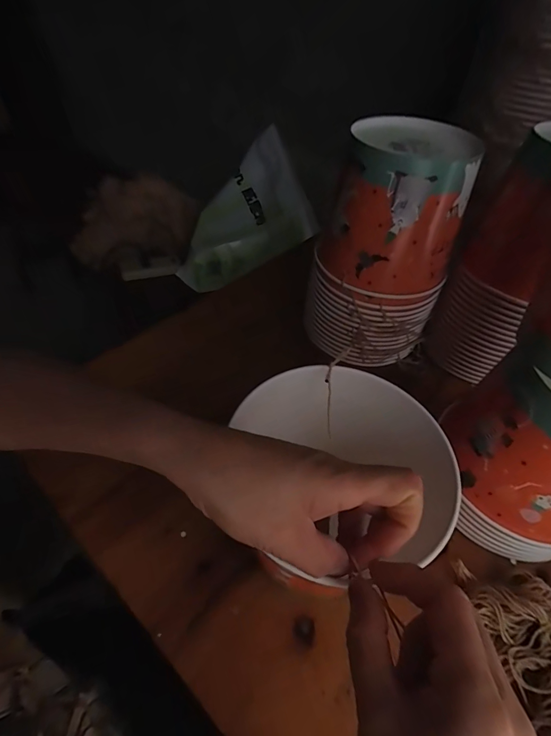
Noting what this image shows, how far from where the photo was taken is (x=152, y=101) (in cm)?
82.9

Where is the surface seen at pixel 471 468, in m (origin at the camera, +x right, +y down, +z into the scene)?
(0.172, 0.089, 0.326)

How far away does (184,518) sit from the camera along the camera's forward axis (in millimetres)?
357

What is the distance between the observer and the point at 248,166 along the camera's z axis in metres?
0.801

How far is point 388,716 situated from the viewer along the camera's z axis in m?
0.150

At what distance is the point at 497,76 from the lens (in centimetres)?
47.8

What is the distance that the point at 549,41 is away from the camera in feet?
1.411

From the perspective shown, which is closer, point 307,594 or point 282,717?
point 282,717

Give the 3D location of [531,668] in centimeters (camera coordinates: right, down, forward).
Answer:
(19.7, 23.2, 28.2)

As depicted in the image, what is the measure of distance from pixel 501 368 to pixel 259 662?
30.9cm

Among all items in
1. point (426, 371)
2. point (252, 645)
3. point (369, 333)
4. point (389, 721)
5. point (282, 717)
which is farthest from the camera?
point (426, 371)

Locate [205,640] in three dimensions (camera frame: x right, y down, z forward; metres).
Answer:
(-0.056, 0.219, 0.294)

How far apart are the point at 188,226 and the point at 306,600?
0.908 meters

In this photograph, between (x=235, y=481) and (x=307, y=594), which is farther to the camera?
(x=307, y=594)

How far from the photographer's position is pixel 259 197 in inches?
32.90

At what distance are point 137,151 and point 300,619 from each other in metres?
1.149

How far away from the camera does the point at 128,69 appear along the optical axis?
2.245 feet

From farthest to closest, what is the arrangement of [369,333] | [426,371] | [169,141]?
[169,141]
[426,371]
[369,333]

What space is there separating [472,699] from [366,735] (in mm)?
46

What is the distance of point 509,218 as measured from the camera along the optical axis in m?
0.378

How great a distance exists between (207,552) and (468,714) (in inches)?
9.56

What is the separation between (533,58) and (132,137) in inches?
34.88

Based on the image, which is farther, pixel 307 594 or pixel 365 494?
pixel 307 594
